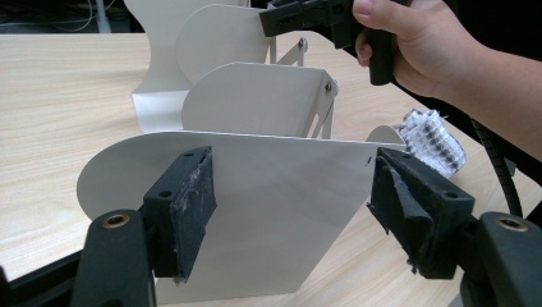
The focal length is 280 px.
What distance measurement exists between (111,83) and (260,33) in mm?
237

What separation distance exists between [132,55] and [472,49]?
461mm

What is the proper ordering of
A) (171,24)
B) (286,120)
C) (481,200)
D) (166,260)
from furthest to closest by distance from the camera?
(481,200)
(171,24)
(286,120)
(166,260)

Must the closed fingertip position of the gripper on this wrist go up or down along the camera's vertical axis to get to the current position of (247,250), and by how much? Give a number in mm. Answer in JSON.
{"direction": "down", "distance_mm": 55}

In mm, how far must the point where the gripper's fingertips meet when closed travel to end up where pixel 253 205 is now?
43

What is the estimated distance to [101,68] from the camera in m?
0.409

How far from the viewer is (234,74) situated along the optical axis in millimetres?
191

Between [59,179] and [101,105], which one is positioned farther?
[101,105]

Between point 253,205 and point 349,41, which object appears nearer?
point 253,205

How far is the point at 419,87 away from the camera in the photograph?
0.242 meters

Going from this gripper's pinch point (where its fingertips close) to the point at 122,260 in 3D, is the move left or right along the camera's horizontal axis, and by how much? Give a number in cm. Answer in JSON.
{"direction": "left", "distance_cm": 3.8}

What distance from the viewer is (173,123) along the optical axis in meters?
0.355

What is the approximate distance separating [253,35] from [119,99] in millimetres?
208

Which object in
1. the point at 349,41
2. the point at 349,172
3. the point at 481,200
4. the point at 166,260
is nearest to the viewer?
the point at 166,260

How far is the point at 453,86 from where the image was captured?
226 mm

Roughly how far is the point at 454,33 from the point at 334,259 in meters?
0.216

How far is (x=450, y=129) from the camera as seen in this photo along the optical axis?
0.517m

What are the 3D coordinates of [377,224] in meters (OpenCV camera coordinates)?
(0.121, 0.080, 0.314)

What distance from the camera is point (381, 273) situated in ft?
0.888

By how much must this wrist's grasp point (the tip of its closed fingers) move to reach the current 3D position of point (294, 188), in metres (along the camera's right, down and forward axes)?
(0.003, 0.011, 0.035)

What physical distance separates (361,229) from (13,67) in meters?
0.486

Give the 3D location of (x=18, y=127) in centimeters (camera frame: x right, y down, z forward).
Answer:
(-27.3, -2.9, 29.7)

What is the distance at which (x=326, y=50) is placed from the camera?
26.49 inches

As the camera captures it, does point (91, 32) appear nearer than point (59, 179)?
No

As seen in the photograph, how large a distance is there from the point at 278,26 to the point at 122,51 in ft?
1.053

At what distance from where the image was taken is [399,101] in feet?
1.827

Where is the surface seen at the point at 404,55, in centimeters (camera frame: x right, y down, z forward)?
(10.6, -7.8, 22.0)
